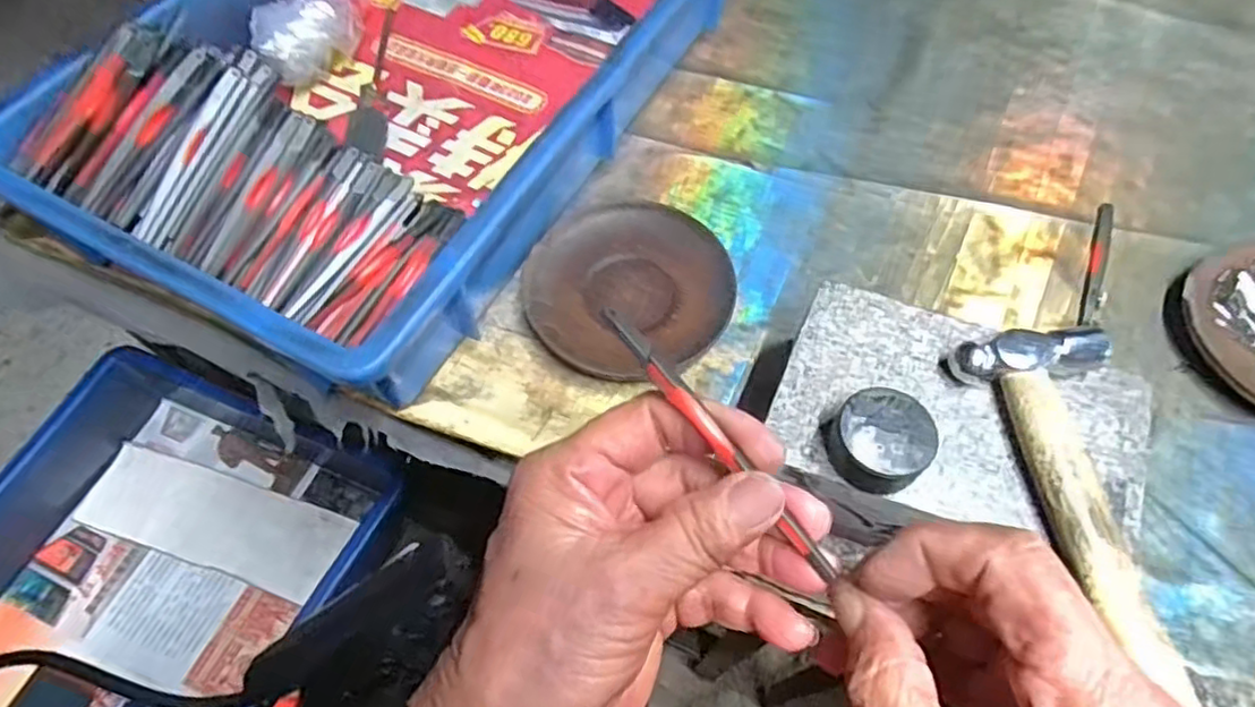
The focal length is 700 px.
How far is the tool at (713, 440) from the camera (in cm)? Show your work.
Edges: (604, 309), (837, 579)
True size across the view ≈ 10.5 cm
Size in pixels = √((837 − 604)² + (579 − 309)²) = 357 px
Depth = focal length × true size ÷ size in pixels = 700 × 10.5 ÷ 357 = 20.6 cm
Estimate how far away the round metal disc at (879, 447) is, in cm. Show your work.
Edges: (841, 478), (918, 401)
True size across the view ≈ 4.3 cm
Size in pixels = √((918 − 841)² + (478 − 401)²) = 109 px
Depth = focal length × true size ÷ size in pixels = 700 × 4.3 ÷ 109 = 27.6 cm
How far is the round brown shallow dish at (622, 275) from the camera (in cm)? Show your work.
Edges: (519, 292), (737, 292)
True size across the view ≈ 12.2 cm
Size in pixels = 737 − 519 = 218 px
Depth = focal length × true size ÷ size in pixels = 700 × 12.2 ÷ 218 = 39.2 cm
